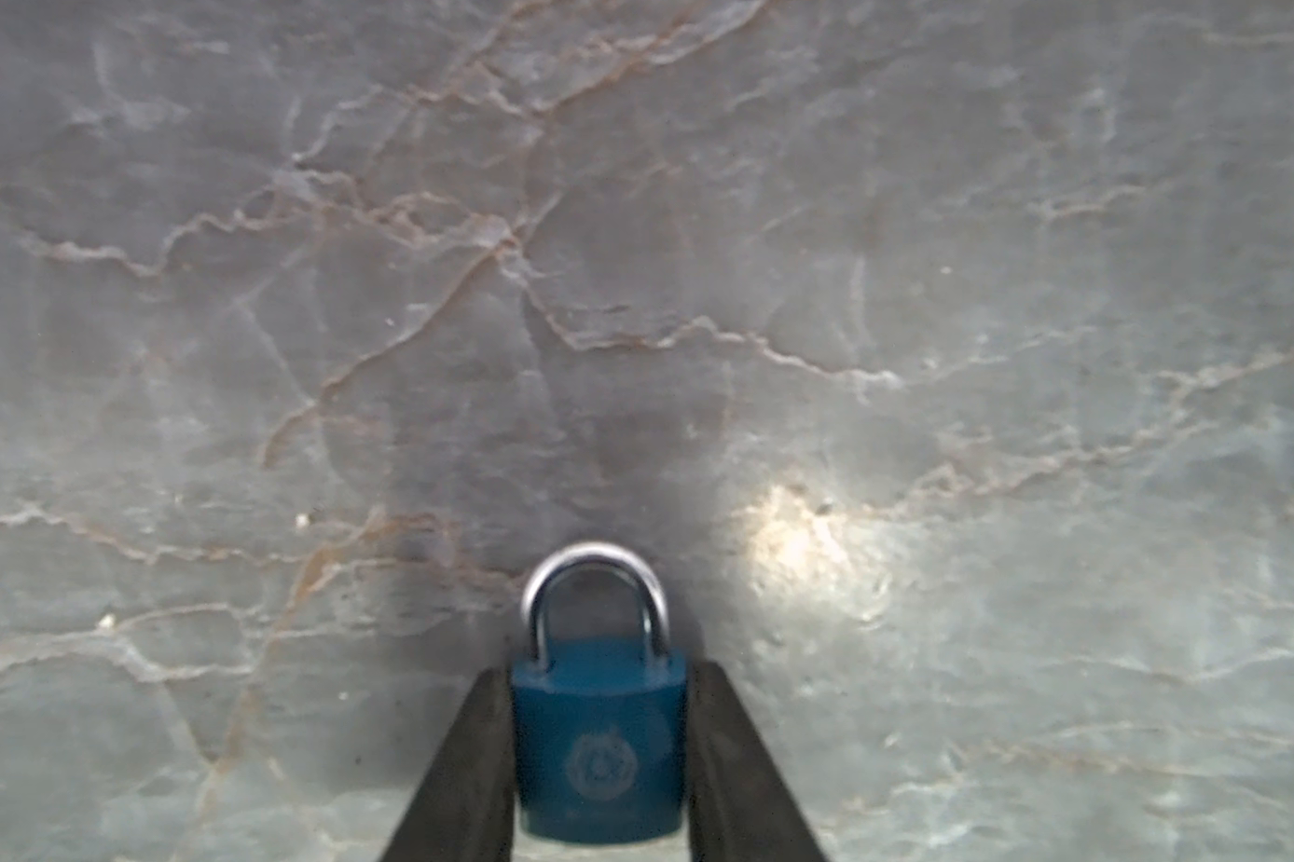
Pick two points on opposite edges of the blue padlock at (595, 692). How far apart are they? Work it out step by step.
Actual size ~ 2.4 cm
Edges: (513, 692), (685, 692)
Apparent size = 685 - 513 = 172 px
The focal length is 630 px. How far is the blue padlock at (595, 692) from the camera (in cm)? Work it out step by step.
Depth = focal length * actual size / apparent size = 630 * 2.4 / 172 = 8.8 cm
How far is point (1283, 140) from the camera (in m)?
0.084
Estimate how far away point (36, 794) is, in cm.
10.0
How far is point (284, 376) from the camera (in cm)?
8.8
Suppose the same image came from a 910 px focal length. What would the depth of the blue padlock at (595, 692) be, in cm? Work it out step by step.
Depth = focal length * actual size / apparent size = 910 * 2.4 / 172 = 12.7 cm
